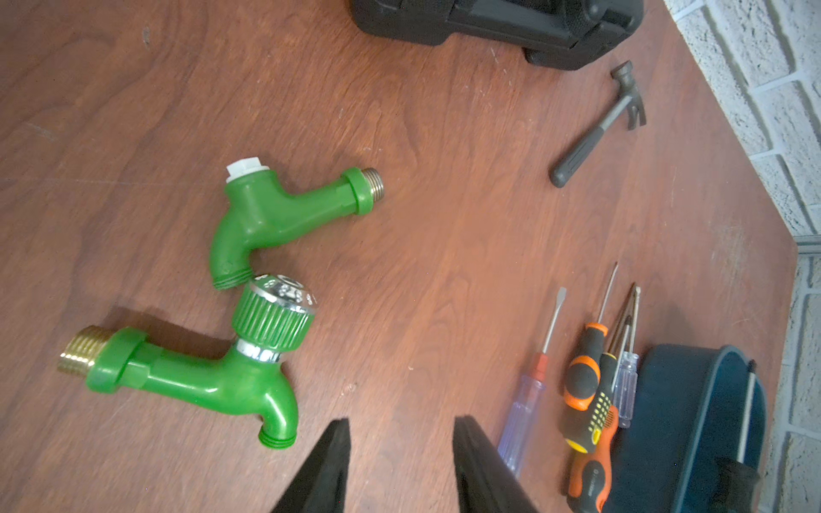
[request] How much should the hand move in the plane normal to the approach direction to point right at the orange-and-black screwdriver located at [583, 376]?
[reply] right: 0.167m, down: 0.127m
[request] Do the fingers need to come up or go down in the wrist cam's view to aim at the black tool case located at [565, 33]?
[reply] up
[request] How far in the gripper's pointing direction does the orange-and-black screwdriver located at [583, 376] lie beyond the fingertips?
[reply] approx. 0.132m
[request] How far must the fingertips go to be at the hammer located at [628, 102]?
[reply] approx. 0.396m
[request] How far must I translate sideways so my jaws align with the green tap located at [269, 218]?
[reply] left: 0.073m
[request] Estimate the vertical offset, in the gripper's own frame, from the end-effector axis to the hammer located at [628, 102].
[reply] up: 0.090m
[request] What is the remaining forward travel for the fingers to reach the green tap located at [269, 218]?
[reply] approx. 0.084m
